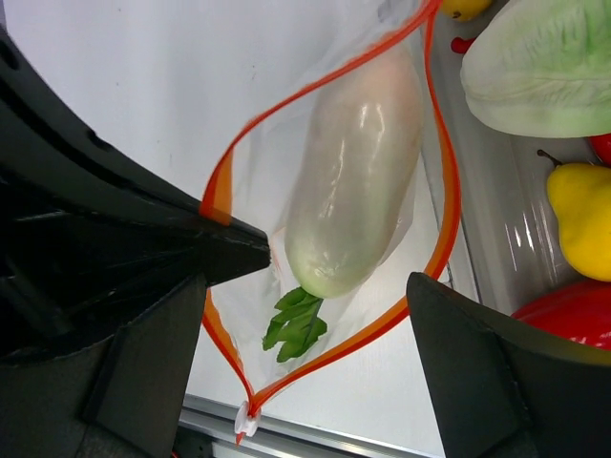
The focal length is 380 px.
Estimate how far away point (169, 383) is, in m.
0.111
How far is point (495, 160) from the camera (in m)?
0.306
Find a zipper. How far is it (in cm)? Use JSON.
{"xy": [449, 191], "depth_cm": 32.7}
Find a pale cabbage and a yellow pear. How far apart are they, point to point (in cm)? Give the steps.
Pale cabbage: at (544, 67), depth ~ 19.8 cm
Yellow pear: at (582, 229), depth ~ 24.0 cm
Difference in the image plane ~ 10.1 cm
Depth difference = 24.0 - 19.8 = 4.2 cm
Total distance = sqrt(difference in the image plane**2 + depth difference**2) = sqrt(10.1**2 + 4.2**2) = 10.9 cm
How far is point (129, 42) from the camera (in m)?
0.480
